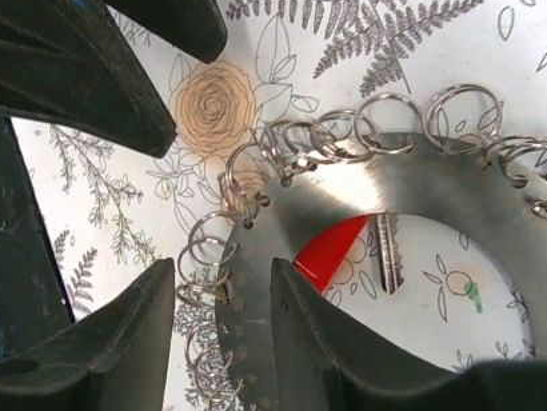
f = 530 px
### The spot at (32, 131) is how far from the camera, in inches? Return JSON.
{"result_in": 10.1}

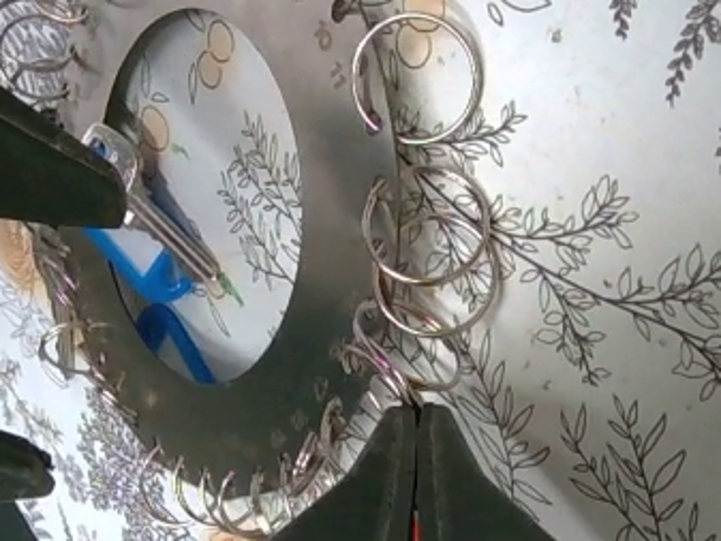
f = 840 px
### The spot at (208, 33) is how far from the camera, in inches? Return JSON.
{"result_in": 7.8}

